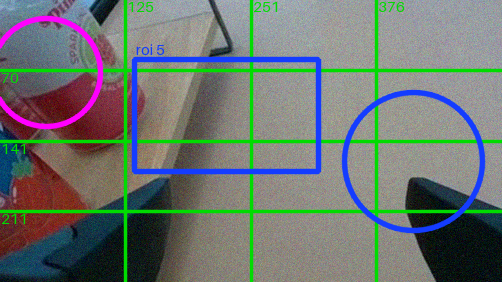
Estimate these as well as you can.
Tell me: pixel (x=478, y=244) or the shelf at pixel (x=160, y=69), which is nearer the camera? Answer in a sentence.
Of the shelf at pixel (x=160, y=69) and pixel (x=478, y=244), the one nearer the lens is pixel (x=478, y=244).
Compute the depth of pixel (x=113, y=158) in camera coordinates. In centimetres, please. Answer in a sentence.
The z-distance from the camera to pixel (x=113, y=158) is 25.5 cm.
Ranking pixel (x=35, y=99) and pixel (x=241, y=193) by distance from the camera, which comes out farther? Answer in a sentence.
Comparing pixel (x=35, y=99) with pixel (x=241, y=193), the object at greater depth is pixel (x=241, y=193).
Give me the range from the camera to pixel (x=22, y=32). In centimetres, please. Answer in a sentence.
In this image, the depth of pixel (x=22, y=32) is roughly 19.3 cm.
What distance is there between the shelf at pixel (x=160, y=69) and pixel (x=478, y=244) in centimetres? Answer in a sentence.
The 3D distance between the shelf at pixel (x=160, y=69) and pixel (x=478, y=244) comes to 28.5 cm.
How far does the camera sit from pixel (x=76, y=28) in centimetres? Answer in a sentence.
The range from the camera to pixel (x=76, y=28) is 21.3 cm.
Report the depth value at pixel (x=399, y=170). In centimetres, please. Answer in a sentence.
Relative to the camera, pixel (x=399, y=170) sits at a depth of 23.7 cm.
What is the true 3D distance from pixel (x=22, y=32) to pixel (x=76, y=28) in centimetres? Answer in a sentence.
The distance of pixel (x=22, y=32) from pixel (x=76, y=28) is about 2.9 cm.
